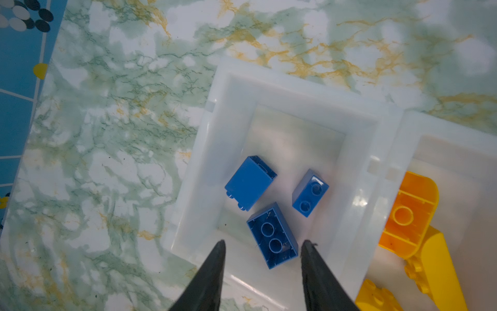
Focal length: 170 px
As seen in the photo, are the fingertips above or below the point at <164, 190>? below
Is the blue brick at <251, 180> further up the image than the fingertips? yes
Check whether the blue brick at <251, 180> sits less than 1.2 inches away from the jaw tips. no
